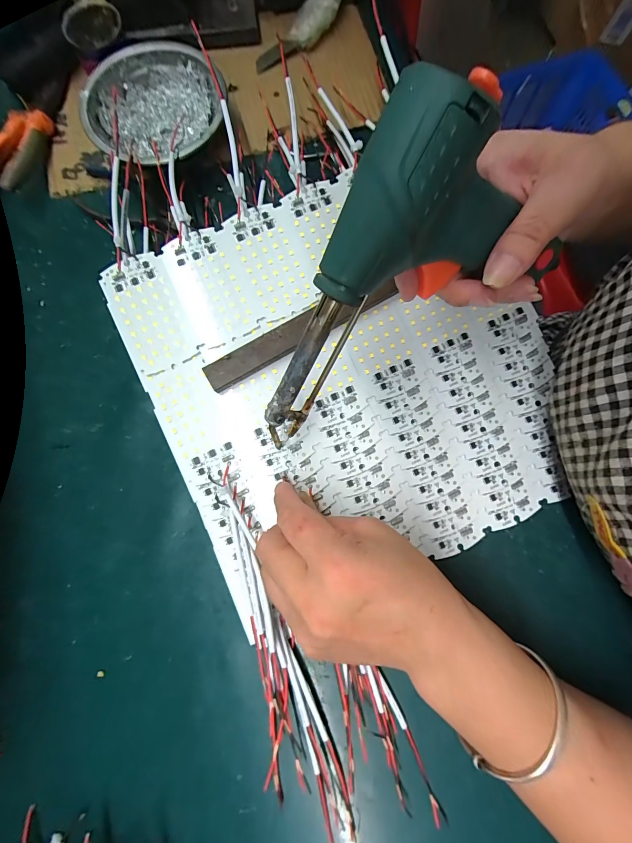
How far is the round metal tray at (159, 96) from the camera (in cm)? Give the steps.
Endpoints: (79, 110), (222, 110)
Real span ≈ 13.2 cm
Apparent span = 222 − 79 = 143 px
Focal length ≈ 330 px
Depth = focal length × real span ÷ apparent span = 330 × 13.2 ÷ 143 = 30.5 cm
